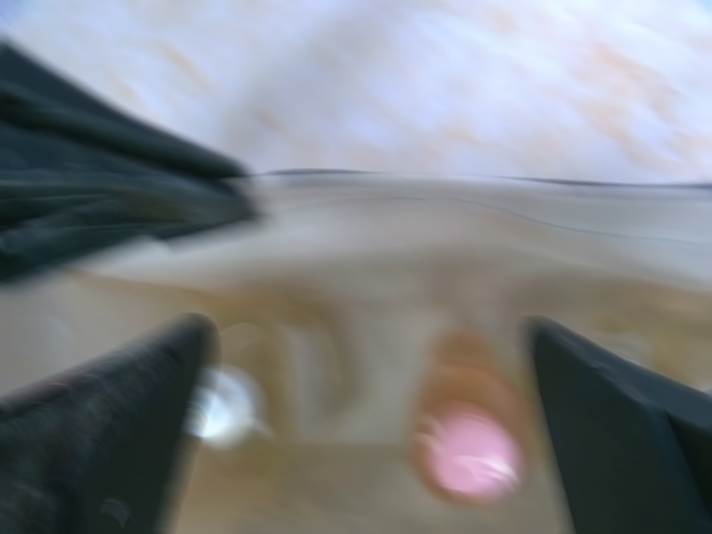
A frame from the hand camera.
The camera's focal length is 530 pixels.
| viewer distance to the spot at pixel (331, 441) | 39.4 cm |
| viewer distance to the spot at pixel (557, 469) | 12.5 cm |
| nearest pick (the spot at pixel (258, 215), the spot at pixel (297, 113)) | The spot at pixel (258, 215) |
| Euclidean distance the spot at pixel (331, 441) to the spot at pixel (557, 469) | 28.9 cm |
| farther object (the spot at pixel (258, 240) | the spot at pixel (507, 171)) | The spot at pixel (507, 171) |
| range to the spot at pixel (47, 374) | 20.2 cm |
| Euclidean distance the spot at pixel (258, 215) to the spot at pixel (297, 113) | 27.4 cm |
